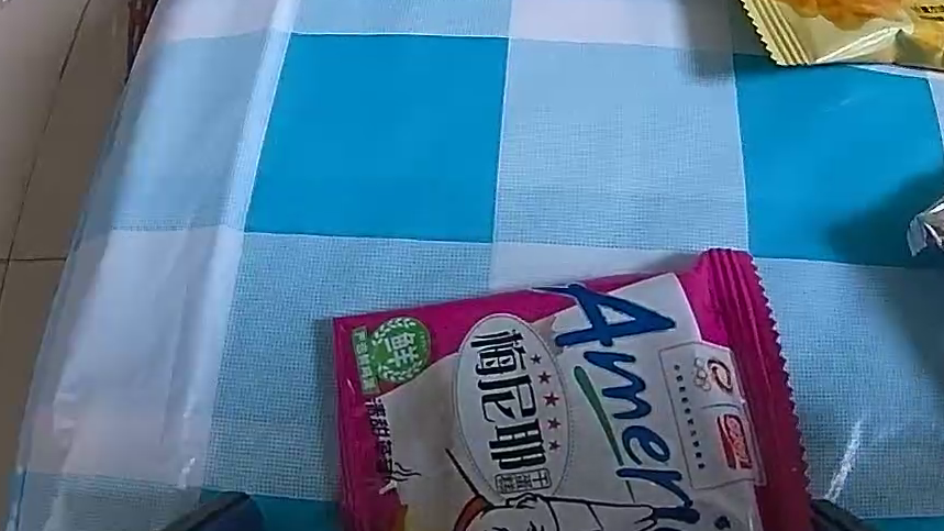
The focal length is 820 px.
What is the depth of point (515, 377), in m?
0.14
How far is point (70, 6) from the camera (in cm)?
53.5
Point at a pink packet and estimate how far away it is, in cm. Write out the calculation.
Location: (570, 474)
Edge pixels: (341, 507), (798, 425)
Apparent size = sqrt((798 - 341)^2 + (507 - 425)^2) = 464 px
Actual size ≈ 8.4 cm
Depth = focal length * actual size / apparent size = 820 * 8.4 / 464 = 14.8 cm
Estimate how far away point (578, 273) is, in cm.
16.7
